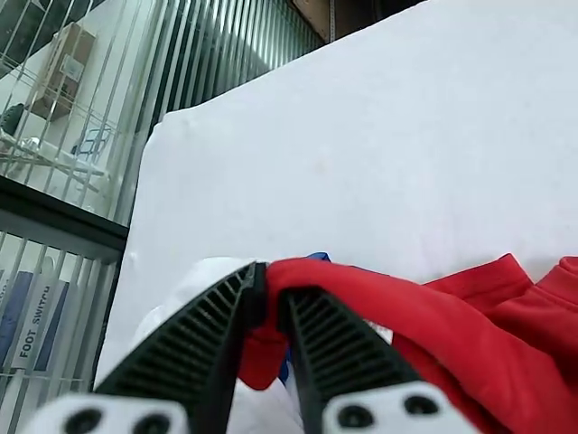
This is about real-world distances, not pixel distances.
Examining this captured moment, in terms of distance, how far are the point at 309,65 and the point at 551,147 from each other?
0.279 meters

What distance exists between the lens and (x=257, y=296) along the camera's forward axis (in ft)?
0.409

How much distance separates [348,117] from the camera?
416 mm

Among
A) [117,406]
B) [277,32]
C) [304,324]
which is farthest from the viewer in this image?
[277,32]

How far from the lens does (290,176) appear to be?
16.88 inches

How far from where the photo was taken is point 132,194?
2.077 ft

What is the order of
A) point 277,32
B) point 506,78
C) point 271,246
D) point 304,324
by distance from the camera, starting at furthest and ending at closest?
point 277,32
point 271,246
point 506,78
point 304,324

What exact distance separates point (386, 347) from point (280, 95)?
43.3 cm

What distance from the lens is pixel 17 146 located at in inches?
22.55

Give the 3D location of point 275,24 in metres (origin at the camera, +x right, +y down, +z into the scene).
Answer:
(-0.037, -0.549, 1.171)

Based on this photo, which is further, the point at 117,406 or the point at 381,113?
the point at 381,113

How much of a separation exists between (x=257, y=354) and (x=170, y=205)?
41.4cm

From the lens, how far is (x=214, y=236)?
458mm

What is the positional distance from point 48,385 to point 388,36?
57.3 centimetres

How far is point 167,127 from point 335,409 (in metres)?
0.583

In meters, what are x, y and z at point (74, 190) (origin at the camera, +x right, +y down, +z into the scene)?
(-0.320, -0.040, 0.612)

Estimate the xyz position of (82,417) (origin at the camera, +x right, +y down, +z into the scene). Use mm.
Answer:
(-36, 35, 71)

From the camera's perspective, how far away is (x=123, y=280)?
0.526m

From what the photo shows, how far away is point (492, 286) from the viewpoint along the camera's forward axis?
0.273 m

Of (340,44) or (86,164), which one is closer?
(340,44)

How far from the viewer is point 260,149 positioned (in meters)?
0.471

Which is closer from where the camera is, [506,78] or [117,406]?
[117,406]

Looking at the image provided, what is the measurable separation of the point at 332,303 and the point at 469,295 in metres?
0.201
